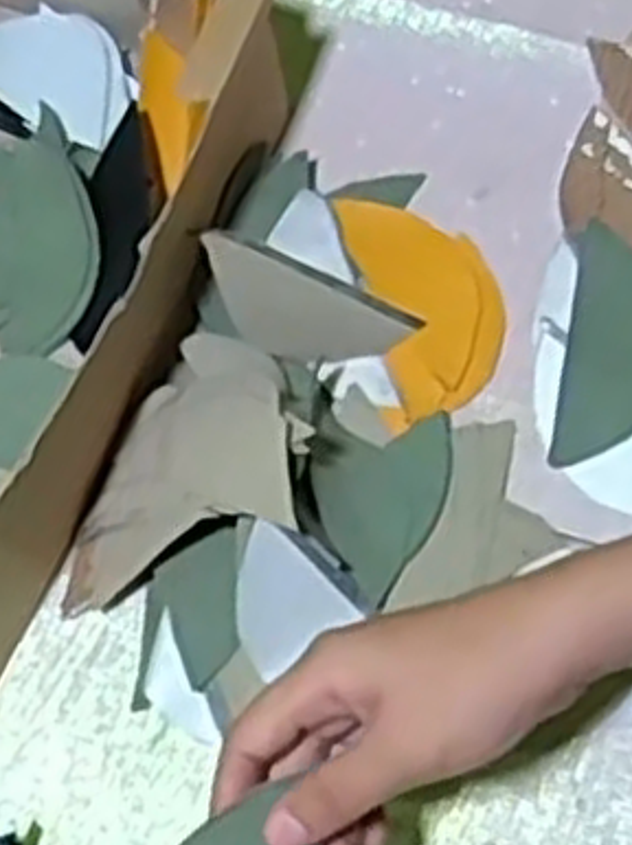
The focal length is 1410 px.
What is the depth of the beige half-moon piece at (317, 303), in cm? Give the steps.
Endpoints: (202, 236), (411, 335)
Physical size ≈ 9.9 cm
Size in the image = sqrt((411 - 202)^2 + (335 - 236)^2) = 231 px
Depth = focal length * physical size / size in the image = 1410 * 9.9 / 231 = 60.4 cm
